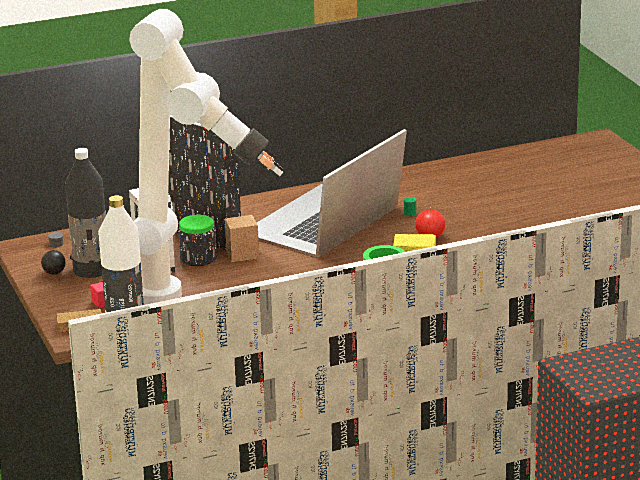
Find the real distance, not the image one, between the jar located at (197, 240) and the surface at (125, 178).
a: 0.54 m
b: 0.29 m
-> a
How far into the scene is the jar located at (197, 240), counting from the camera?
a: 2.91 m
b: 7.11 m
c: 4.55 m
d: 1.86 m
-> c
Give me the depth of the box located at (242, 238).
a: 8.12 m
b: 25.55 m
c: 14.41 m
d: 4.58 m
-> d
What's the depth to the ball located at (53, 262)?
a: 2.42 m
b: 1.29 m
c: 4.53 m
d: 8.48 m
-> c
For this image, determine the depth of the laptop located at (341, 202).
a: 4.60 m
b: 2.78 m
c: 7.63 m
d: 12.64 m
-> a
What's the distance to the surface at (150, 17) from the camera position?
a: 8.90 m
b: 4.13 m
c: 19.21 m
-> b
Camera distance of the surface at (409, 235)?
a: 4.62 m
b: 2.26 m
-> a
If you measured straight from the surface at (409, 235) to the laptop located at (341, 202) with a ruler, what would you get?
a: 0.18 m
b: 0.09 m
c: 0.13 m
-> a
